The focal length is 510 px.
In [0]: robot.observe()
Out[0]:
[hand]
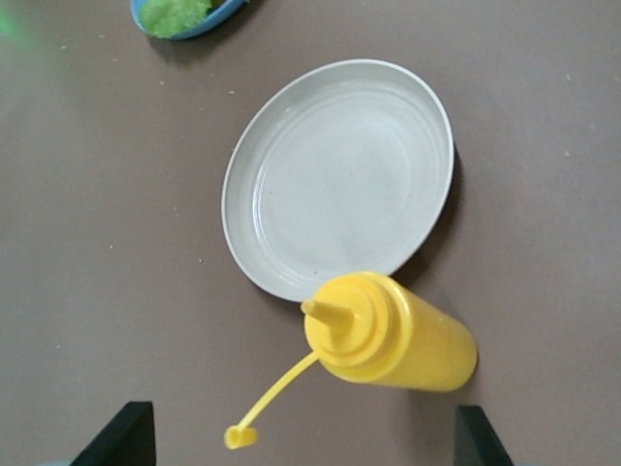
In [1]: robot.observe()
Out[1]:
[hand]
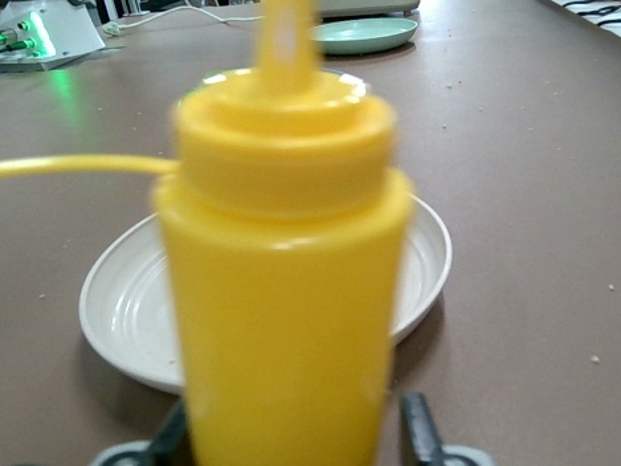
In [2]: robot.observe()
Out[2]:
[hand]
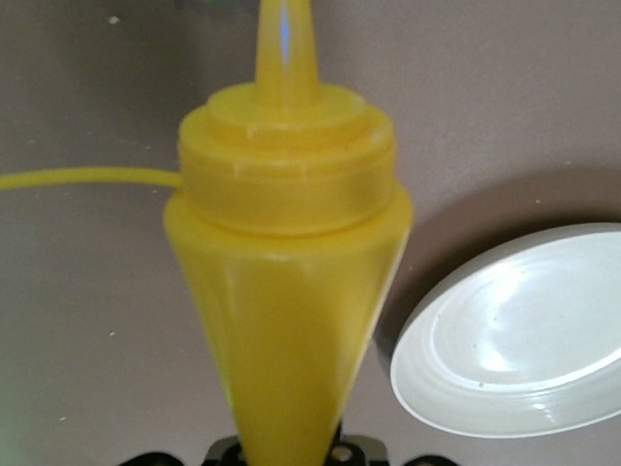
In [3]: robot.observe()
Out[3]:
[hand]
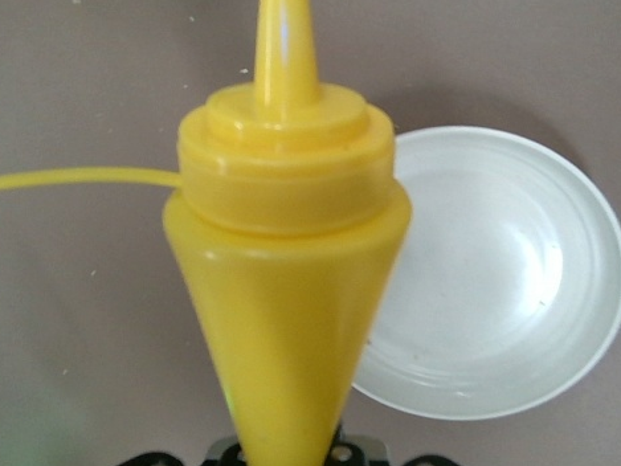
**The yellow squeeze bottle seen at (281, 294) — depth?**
8.2cm

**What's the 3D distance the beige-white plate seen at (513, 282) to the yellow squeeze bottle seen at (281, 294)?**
26.5cm

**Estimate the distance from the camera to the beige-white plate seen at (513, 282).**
31.1cm

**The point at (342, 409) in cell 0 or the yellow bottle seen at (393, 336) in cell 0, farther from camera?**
the point at (342, 409) in cell 0

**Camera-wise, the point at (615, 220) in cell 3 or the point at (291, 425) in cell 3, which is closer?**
the point at (291, 425) in cell 3

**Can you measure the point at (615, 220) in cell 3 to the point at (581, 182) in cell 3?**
3.0cm

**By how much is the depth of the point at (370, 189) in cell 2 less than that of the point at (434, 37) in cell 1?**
75.8cm

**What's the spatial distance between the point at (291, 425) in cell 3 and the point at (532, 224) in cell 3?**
24.0cm

